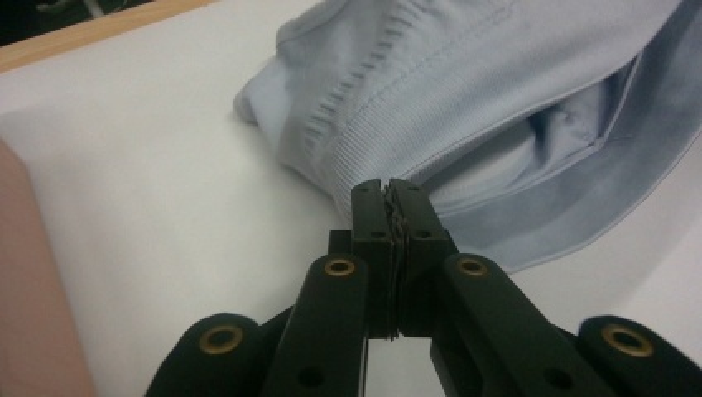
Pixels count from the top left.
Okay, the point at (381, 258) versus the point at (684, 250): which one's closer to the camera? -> The point at (381, 258).
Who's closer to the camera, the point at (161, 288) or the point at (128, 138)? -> The point at (161, 288).
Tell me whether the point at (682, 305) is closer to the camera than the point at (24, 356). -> No.
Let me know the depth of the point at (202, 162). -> About 24.8 centimetres.
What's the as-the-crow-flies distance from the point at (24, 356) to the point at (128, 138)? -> About 18.0 centimetres.
